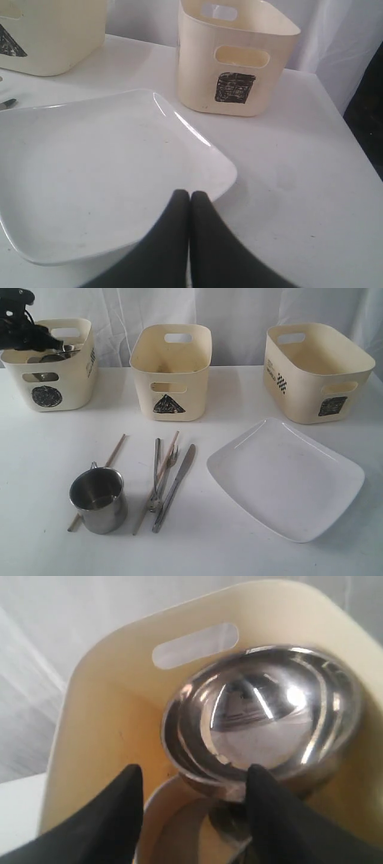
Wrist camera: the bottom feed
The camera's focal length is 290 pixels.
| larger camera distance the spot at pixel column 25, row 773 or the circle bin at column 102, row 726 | the spot at pixel column 25, row 773 |
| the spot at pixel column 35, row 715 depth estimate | 0.377 m |
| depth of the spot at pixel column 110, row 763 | 0.215 m |
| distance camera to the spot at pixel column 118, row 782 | 0.097 m |
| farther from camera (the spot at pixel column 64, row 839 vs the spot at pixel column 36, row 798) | the spot at pixel column 36, row 798 |
